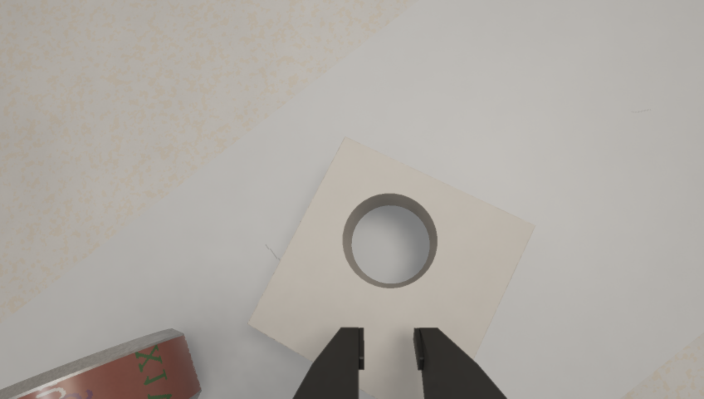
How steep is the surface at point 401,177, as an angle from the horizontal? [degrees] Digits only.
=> 0
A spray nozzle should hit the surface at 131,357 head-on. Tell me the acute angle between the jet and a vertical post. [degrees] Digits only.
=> 61
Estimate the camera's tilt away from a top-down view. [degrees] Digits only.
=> 11
